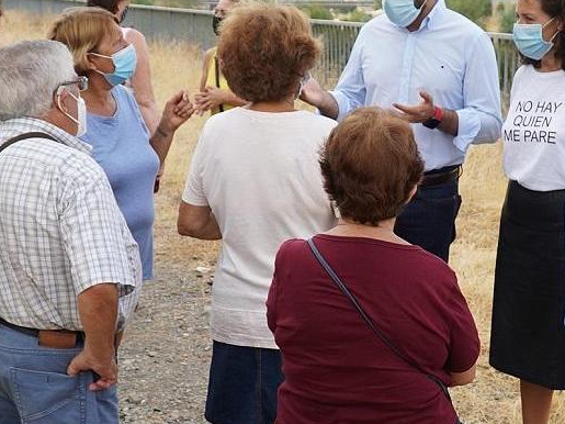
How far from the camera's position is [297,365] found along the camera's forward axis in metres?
2.38

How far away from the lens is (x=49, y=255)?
2687 millimetres

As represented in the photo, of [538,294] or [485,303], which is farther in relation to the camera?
[485,303]

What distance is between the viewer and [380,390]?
231 centimetres

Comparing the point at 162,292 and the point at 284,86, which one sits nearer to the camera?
the point at 284,86

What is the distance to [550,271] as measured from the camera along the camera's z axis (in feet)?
12.3

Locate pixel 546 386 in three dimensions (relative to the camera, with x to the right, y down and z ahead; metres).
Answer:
(0.99, 0.65, 3.83)

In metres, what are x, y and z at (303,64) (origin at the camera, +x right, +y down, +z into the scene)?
(0.06, -0.43, 3.05)

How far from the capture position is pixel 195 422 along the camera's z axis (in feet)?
15.9

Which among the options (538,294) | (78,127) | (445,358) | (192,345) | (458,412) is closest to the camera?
(445,358)

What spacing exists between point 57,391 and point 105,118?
1357 mm

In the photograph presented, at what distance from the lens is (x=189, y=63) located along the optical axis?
1850cm

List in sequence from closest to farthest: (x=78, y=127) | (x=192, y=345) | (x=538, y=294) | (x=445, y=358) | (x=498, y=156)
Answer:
(x=445, y=358)
(x=78, y=127)
(x=538, y=294)
(x=192, y=345)
(x=498, y=156)

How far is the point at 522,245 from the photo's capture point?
3.83 m

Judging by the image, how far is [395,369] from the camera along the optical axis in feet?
7.54

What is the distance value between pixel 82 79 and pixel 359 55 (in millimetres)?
1627

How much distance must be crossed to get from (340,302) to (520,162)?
1.75 m

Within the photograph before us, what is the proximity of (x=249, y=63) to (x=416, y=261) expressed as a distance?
37.9 inches

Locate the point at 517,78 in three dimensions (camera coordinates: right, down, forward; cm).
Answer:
(91, -52, 399)

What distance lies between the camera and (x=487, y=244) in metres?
7.84

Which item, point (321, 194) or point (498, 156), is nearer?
point (321, 194)

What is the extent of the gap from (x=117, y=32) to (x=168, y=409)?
1.99 m

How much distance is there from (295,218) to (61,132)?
71 centimetres
